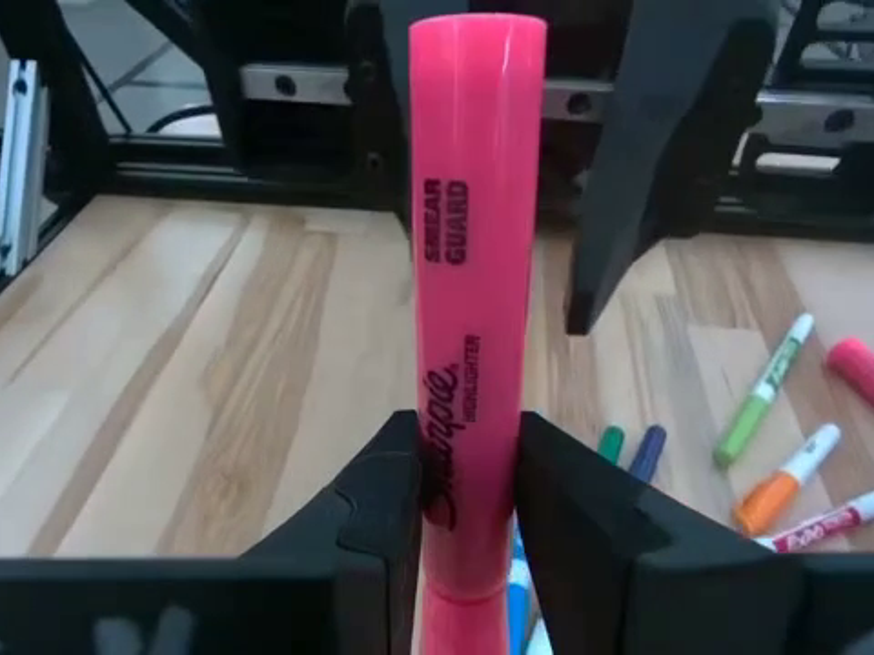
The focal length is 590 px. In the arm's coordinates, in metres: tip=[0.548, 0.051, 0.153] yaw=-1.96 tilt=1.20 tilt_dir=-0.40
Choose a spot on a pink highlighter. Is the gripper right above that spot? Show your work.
Pink highlighter: at (476, 273)
Spot straight below the gripper: (466, 429)
Offset right in the picture ≈ -0.003 m
Offset up in the picture ≈ -0.003 m
Picture right, in the arm's axes = (cos(yaw), sin(yaw)) = (cos(-1.96), sin(-1.96)) = (-0.379, -0.925)
Picture up, in the arm's axes = (-sin(yaw), cos(yaw)) = (0.925, -0.379)
Move = offset right × picture right + offset up × picture up = -0.003 × (-0.379, -0.925) + (-0.003) × (0.925, -0.379) = (-0.002, 0.004) m
New position = tip + move = (0.548, 0.051) + (-0.002, 0.004) = (0.546, 0.055) m
Distance to move = √((-0.002)² + 0.004²) = 0.004 m
Lined up (within 0.02 m)? 0.004 < 0.02, so yes
